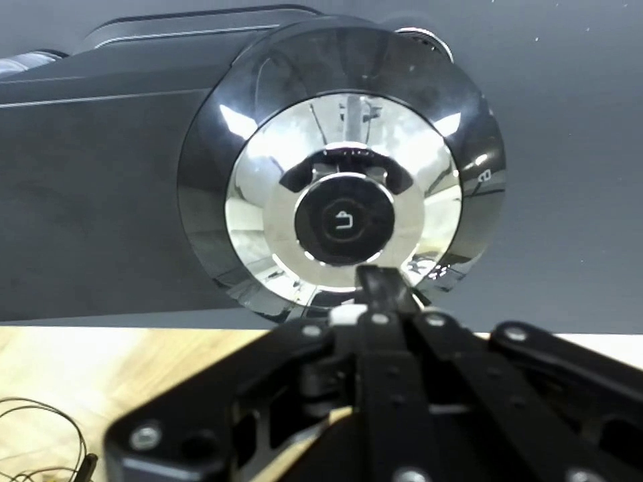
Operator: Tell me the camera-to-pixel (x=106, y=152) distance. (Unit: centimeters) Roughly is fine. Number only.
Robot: 20
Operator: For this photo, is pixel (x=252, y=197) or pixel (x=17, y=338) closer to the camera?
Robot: pixel (x=252, y=197)
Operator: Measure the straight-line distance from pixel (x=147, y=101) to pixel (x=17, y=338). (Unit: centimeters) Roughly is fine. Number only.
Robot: 166
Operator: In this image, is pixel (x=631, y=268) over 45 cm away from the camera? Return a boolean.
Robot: True
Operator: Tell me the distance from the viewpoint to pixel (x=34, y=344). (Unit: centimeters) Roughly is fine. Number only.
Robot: 154
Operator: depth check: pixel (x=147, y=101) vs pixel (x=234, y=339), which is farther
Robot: pixel (x=234, y=339)
